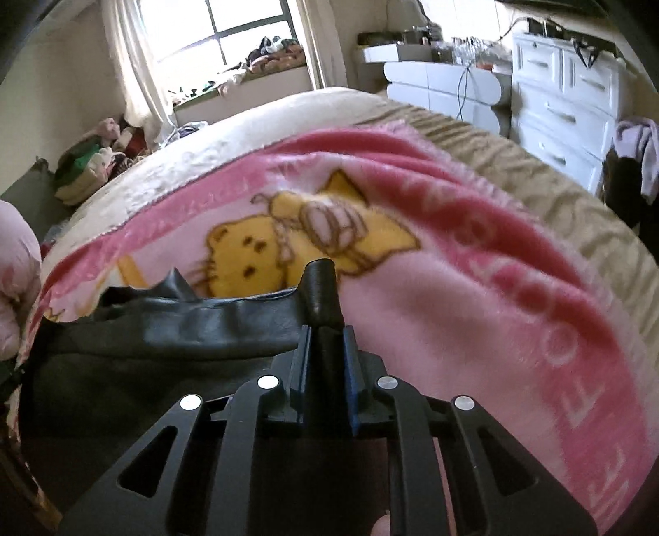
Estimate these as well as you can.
(1) Work out how far the point at x=311, y=61 is from the camera's viewpoint. Report lengths in cm.
Solution: 171.6 cm.
(2) camera to the point at x=222, y=259 distance pls
Report lengths in cm.
Solution: 24.4 cm.
(3) Is the point at x=470, y=278 in front of the point at x=331, y=309, as seen from the camera? Write 1 for yes and 0 for no.
Solution: 0
(4) I need to know which is nearer the camera, the point at x=458, y=120 or the point at x=260, y=222.
Solution: The point at x=260, y=222.
